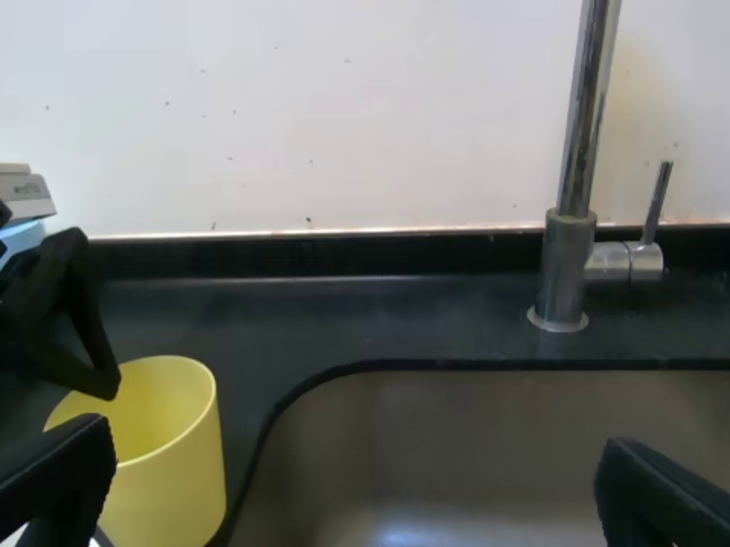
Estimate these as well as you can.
What's nearer the camera in this picture, the surface at (227, 166) or the surface at (587, 457)?
surface at (587, 457)

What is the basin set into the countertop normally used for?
It is normally used for washing things such as dishes or hands.

Depth of the tap near (582, 166) from the viewer, in cm?
37.3

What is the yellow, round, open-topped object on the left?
It is a yellow cup.

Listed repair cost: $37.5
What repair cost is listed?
$37.5

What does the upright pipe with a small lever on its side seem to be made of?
It seems to be made of shiny metal.

